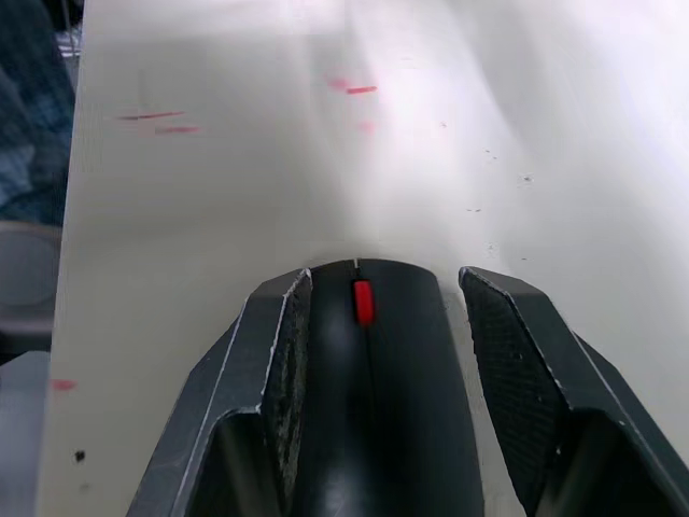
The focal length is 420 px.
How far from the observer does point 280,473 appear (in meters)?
0.062

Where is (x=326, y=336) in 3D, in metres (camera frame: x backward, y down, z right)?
(-0.111, 0.021, -0.005)

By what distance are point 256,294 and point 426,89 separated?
15.4cm

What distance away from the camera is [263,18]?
0.212m

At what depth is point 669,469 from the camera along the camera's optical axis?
2.00 inches

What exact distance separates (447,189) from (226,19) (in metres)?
0.142

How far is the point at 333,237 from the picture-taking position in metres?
0.162

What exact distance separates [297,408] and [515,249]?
0.116 m

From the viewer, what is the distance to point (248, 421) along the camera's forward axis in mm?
56

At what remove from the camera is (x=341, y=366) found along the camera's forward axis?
0.106 metres

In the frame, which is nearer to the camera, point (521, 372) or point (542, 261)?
point (521, 372)

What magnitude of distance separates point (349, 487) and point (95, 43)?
231 millimetres

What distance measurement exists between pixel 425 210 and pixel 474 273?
74 millimetres

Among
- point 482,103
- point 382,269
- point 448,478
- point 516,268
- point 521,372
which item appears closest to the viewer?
point 521,372

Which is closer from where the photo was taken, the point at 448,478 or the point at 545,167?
the point at 448,478

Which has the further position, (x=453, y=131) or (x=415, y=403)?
(x=453, y=131)

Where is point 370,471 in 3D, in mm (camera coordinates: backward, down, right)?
(-94, 48, 6)

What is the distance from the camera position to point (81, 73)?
0.658ft

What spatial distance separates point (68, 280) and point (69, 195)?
4.0cm

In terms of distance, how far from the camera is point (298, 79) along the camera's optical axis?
195 millimetres

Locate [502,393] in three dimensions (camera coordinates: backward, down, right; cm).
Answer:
(-7.4, 2.4, 2.8)

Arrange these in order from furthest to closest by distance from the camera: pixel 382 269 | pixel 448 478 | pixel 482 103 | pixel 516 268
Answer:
pixel 482 103 > pixel 516 268 > pixel 382 269 > pixel 448 478

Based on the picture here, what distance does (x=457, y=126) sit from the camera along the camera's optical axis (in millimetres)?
184
